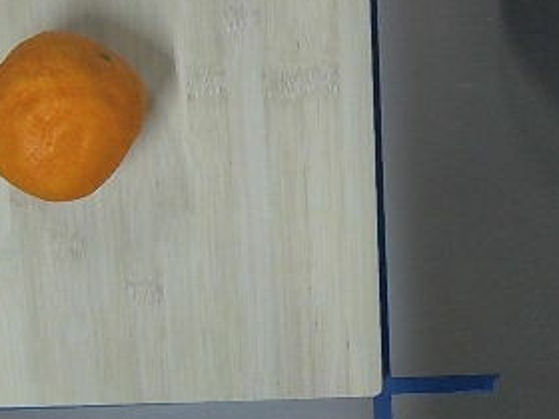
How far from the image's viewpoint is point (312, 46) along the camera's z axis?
0.455 meters

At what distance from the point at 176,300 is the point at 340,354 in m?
0.092

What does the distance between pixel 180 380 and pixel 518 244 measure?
194 millimetres

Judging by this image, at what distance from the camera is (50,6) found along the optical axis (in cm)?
46.1

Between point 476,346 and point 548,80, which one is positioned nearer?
point 548,80

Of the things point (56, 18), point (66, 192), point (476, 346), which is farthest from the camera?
point (476, 346)

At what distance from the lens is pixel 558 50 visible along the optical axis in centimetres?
45.8

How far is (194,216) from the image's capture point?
48.6 centimetres

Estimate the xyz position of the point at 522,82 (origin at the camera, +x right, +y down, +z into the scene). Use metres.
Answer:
(0.124, -0.065, 0.463)

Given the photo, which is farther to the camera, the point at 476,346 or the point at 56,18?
the point at 476,346

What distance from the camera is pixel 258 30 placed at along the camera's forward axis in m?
0.456

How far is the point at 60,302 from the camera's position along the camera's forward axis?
50.4 cm

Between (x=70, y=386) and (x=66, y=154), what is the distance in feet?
0.508

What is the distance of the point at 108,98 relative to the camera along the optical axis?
16.61 inches

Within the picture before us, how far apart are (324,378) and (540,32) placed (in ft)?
0.706

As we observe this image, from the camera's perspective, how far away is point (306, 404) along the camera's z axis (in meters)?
0.522

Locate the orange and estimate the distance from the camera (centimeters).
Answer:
(60, 116), 41.3 centimeters

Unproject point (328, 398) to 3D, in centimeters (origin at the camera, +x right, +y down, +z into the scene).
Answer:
(2.7, 10.3, 51.8)
